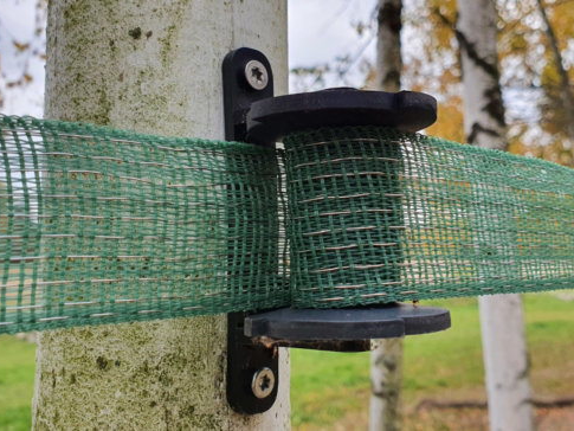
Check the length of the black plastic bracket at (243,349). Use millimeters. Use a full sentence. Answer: Tip to tip, the black plastic bracket at (243,349) measures about 91 millimeters.
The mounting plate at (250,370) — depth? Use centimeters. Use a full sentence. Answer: Looking through the camera, the mounting plate at (250,370) is about 19.2 centimeters away.
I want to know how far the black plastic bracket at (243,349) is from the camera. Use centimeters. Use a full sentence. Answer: The distance between the lens and the black plastic bracket at (243,349) is 19.3 centimeters.
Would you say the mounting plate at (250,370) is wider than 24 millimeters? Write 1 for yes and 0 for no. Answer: 0
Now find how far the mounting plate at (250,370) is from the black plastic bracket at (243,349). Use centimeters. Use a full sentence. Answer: A straight line from the black plastic bracket at (243,349) to the mounting plate at (250,370) would be 0.5 centimeters long.
